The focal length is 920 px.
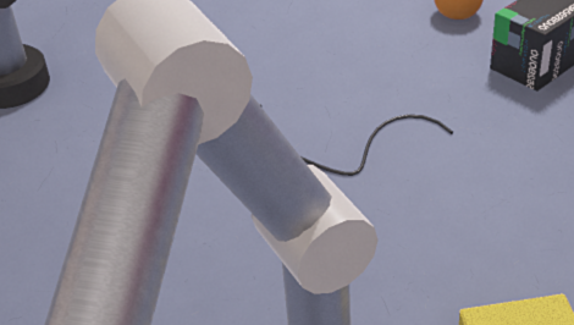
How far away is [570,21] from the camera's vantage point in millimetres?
1053

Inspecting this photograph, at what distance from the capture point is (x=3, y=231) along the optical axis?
3.092 feet

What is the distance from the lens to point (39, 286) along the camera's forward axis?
880 millimetres

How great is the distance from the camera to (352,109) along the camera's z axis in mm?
1068

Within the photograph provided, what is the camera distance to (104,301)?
433 millimetres

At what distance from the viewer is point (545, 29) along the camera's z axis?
1.032 m

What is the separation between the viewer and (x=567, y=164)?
3.175 ft

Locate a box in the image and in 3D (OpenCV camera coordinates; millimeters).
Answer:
[545, 33], at (292, -146, 1026)

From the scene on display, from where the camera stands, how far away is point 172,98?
47.7 centimetres
